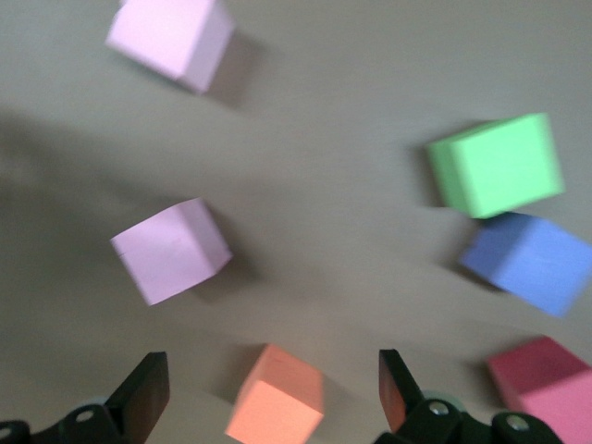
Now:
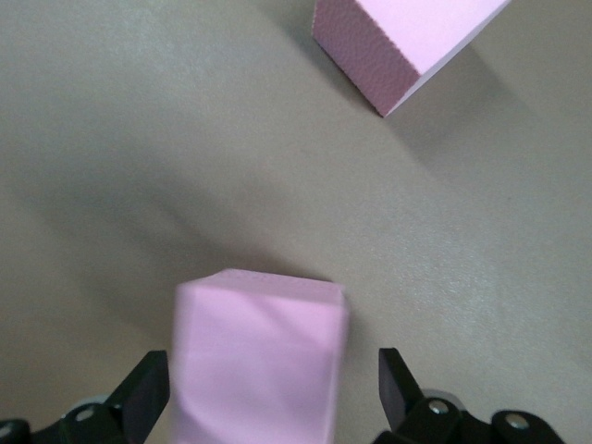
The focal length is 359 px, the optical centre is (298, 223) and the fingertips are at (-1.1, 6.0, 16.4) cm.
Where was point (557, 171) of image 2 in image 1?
[309, 79]
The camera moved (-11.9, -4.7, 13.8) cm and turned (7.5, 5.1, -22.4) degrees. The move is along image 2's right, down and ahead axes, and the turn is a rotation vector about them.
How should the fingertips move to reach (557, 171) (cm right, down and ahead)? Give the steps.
Same point in image 1: (309, 79)
Lens distortion: small
Without the rotation = (309, 79) rotated by (-7.5, -5.1, 22.4) degrees = (321, 139)
Disparity in x = 321 − 557 = -236 px
Pixels from centre = 321 − 298 = 23 px
Depth = (focal length × move right − pixels from centre × move ahead) / disparity = (359 × (-11.9) − 23 × 13.8) / (-236) = (-4272.1 − 317.4) / (-236) = -4589.5 / (-236) = 19.4 cm
Right of the camera ≈ 14.2 cm
Down from the camera ≈ -2.8 cm
Offset = (right, down, depth) − fingertips = (14.2, -2.8, 19.4) − (-1.1, 6.0, 16.4) = (15.3, -8.8, 3.0) cm
Between the fingers? no
